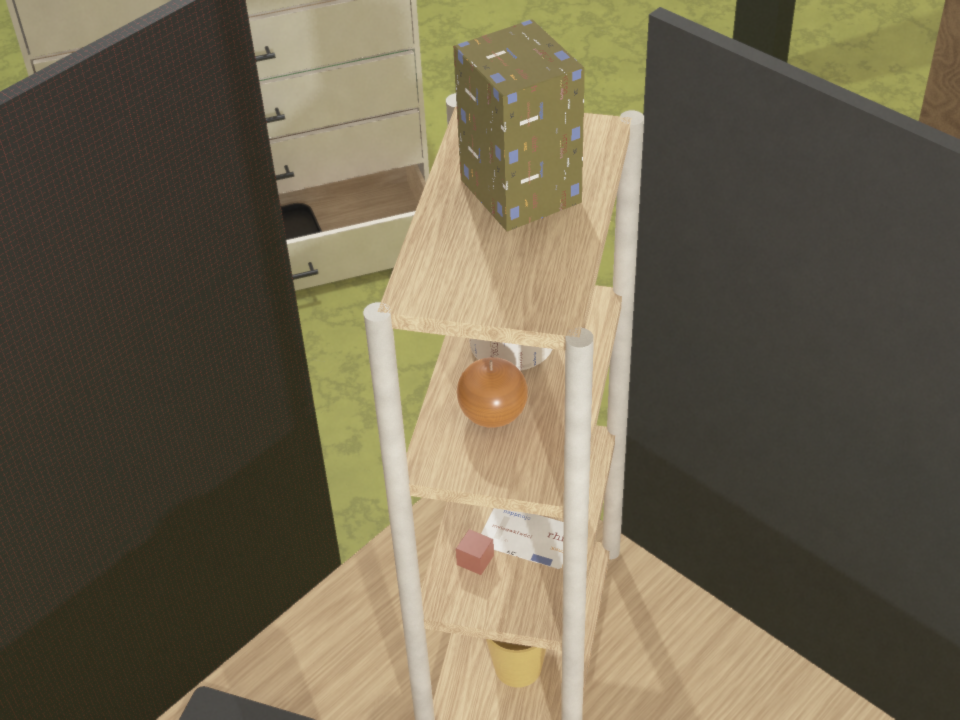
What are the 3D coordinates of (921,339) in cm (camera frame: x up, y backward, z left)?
(2.2, -159.2, -48.0)

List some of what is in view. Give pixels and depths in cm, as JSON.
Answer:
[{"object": "card", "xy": [526, 536], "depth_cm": 141.5}]

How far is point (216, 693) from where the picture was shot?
5.050 ft

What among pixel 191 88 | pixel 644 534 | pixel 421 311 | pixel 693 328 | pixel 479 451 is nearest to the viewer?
pixel 421 311

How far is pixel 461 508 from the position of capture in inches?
56.81

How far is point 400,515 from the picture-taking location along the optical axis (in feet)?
4.04

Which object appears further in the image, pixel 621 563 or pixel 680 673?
pixel 621 563

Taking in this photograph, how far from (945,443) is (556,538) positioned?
20.46 inches

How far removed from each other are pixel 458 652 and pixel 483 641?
3.0 centimetres

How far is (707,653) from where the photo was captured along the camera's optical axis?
156.3 cm

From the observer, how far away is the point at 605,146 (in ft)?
3.95

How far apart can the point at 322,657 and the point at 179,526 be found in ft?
1.64

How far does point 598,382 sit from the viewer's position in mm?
1287

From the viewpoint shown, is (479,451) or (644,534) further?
(644,534)

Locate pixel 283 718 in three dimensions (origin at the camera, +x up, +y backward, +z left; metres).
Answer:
(-0.371, -1.516, 0.203)

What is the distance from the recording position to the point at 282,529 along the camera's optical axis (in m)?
2.20

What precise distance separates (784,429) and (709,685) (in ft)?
1.39

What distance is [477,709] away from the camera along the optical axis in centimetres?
150.7
